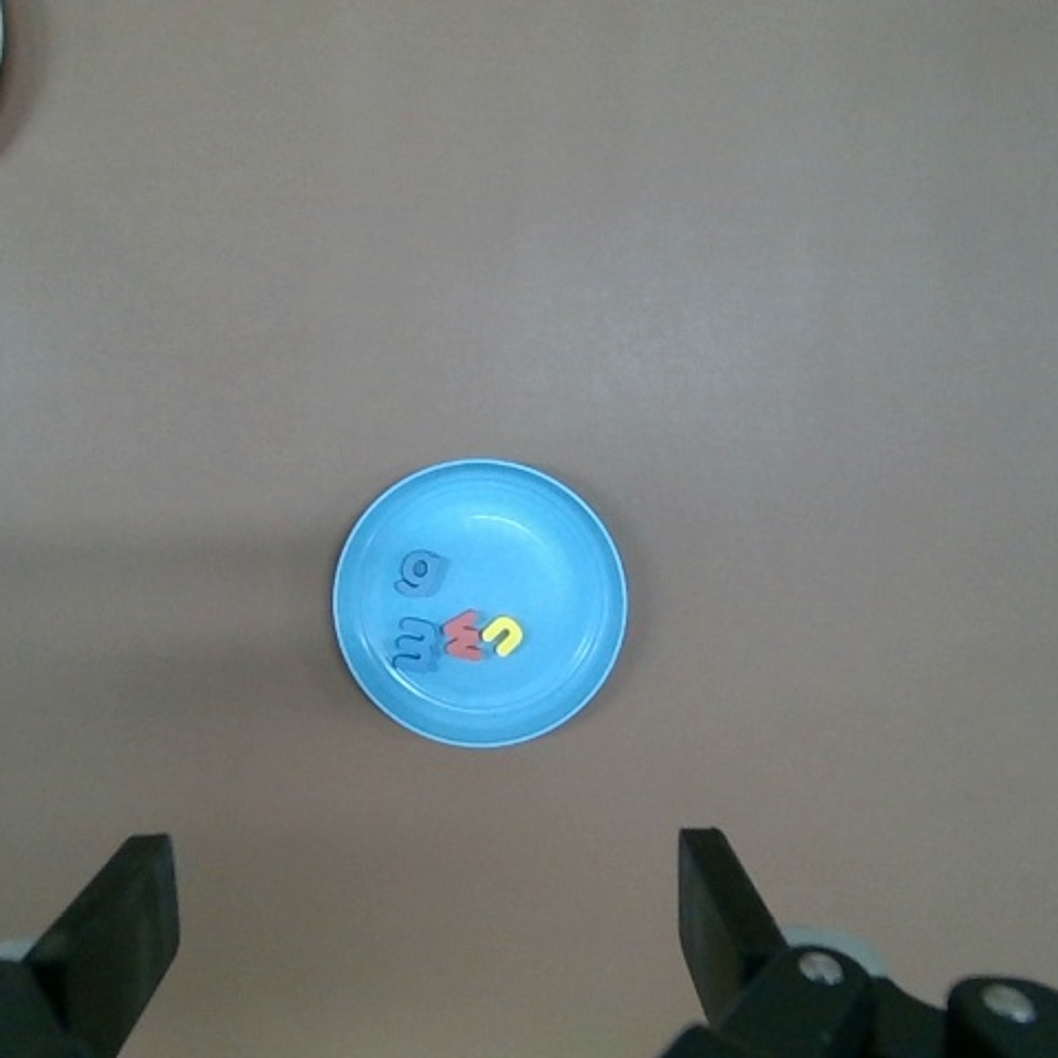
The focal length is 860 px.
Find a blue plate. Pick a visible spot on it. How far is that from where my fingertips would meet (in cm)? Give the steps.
Where the fingertips would meet: pixel (429, 843), depth ≈ 16.4 cm
Blue plate: pixel (477, 585), depth ≈ 58.8 cm
Ahead = object depth - fingertip depth = 58.8 - 16.4 = 42.4 cm
Right of the fingertips ≈ 0.5 cm
Down from the fingertips ≈ -2.4 cm
Distance = √(ahead² + right² + down²) = √(42.4² + 0.5² + (-2.4)²) = 42.5 cm
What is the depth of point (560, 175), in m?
0.56
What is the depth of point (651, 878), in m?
0.61
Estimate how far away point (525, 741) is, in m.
0.61
